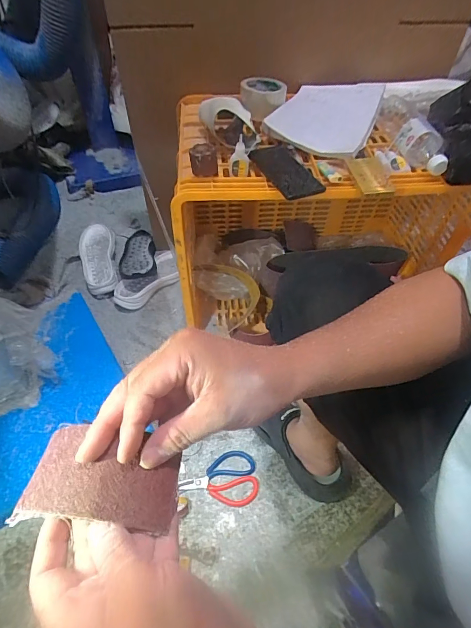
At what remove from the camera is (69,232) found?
1.27 meters

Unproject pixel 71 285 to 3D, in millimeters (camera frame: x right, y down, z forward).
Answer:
(-493, -87, 1111)

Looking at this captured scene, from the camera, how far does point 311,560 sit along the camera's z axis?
68.1cm

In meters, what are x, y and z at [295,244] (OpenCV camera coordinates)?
(0.201, -0.232, 1.235)

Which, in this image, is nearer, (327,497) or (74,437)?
(74,437)

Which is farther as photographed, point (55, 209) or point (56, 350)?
point (55, 209)

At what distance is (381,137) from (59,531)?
85.8 cm

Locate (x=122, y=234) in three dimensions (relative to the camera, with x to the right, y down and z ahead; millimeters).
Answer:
(-395, -277, 1285)

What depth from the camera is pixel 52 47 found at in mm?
1164

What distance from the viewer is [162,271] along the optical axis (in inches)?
44.63

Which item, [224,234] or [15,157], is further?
[15,157]

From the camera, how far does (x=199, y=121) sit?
813 millimetres

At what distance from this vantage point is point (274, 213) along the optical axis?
1140 millimetres

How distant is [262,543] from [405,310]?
59.1 centimetres

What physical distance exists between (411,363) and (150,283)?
890mm

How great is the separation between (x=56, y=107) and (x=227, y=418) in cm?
183.0

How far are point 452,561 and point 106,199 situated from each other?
57.49 inches

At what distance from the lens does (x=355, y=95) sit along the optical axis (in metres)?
0.80

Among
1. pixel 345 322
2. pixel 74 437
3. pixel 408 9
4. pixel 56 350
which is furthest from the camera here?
pixel 56 350

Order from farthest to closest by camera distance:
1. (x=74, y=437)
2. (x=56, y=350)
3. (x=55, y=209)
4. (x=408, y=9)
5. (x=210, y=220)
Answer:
(x=55, y=209), (x=210, y=220), (x=56, y=350), (x=408, y=9), (x=74, y=437)

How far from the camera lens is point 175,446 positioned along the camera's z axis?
23.7 centimetres

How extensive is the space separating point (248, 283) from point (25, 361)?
0.55m

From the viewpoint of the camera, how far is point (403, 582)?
0.45 m
